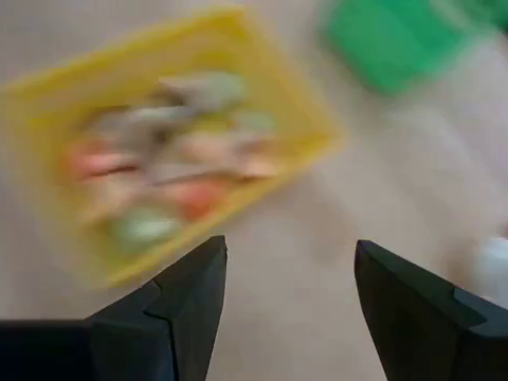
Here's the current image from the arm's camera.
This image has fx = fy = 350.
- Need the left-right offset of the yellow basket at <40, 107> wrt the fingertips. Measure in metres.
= left by 0.129
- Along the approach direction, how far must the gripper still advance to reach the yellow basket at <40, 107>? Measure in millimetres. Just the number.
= 91
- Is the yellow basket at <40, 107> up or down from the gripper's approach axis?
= up
